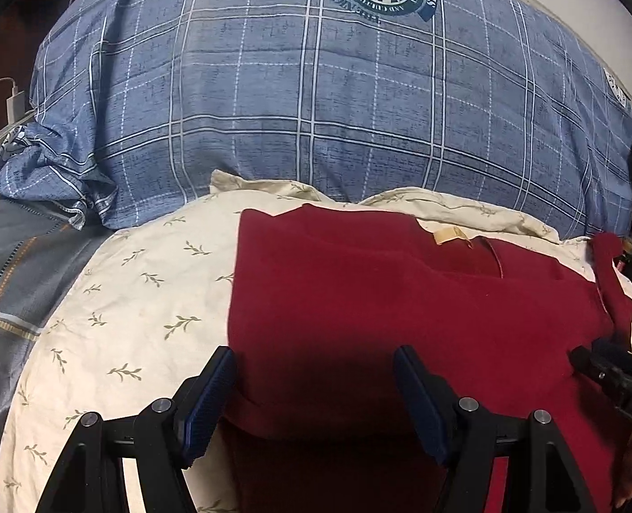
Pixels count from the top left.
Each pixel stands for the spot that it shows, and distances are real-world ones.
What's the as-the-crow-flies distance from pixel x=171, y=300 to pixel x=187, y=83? approx 24.2 cm
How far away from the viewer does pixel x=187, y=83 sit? I'd estimate 24.0 cm.
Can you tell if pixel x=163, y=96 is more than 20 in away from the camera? No
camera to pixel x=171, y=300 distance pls The camera is 17.1 cm from pixel x=171, y=300.
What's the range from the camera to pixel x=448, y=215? Approximately 29.1 cm.
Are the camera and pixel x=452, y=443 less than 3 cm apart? No
